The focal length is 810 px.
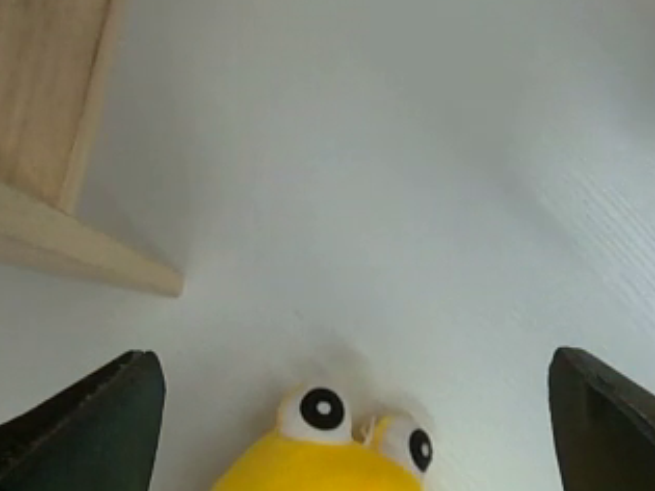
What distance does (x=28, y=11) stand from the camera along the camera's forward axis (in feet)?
0.948

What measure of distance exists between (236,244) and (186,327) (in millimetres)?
58

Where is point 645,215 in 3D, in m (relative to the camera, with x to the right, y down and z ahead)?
(0.193, -0.018, 0.487)

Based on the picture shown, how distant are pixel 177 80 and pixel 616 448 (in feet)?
1.443

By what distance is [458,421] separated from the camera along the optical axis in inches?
18.65

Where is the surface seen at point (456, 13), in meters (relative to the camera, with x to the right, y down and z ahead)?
(0.081, -0.144, 0.508)

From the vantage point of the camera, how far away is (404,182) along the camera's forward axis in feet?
1.621

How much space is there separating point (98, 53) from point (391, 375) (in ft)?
0.876

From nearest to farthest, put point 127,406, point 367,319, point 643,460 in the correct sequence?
point 643,460, point 127,406, point 367,319

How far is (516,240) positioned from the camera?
487 millimetres

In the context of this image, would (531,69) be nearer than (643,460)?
No

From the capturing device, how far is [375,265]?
1.600 feet

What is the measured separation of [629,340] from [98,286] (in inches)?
12.55

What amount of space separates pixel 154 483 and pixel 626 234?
1.043 ft

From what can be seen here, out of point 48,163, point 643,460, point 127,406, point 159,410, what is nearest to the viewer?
point 643,460

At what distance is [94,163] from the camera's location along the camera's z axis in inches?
19.75

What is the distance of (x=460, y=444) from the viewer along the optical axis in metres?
0.472

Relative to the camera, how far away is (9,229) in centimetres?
24.5

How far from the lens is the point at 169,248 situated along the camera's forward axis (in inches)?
19.40

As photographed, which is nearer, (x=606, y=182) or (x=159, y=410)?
(x=159, y=410)

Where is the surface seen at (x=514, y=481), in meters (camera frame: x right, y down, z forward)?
(0.109, 0.138, 0.468)

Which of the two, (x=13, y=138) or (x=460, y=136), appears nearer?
(x=13, y=138)

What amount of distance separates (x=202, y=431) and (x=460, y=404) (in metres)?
0.153
